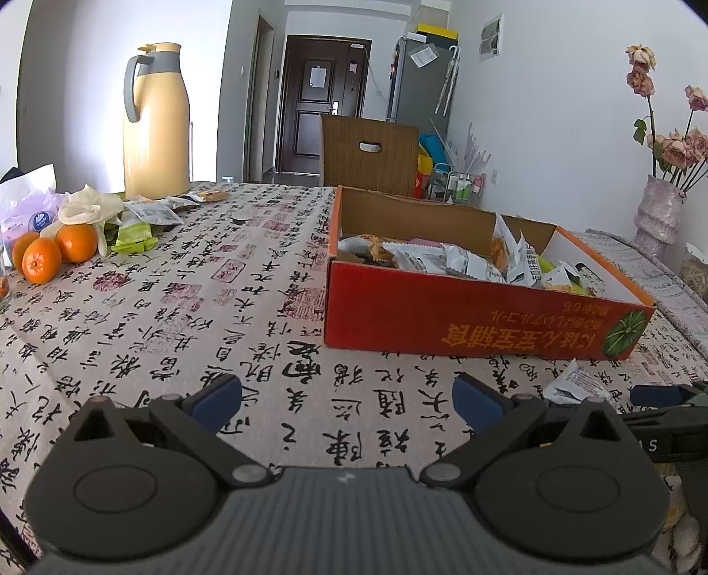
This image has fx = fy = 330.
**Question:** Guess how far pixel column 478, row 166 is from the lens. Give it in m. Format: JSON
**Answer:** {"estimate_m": 2.04}

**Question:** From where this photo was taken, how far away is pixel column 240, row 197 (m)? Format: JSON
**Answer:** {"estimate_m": 0.58}

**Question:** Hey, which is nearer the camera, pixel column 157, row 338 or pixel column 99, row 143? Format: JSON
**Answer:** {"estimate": "pixel column 157, row 338"}

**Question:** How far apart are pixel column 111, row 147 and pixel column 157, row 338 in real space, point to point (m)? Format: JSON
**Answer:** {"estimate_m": 3.24}

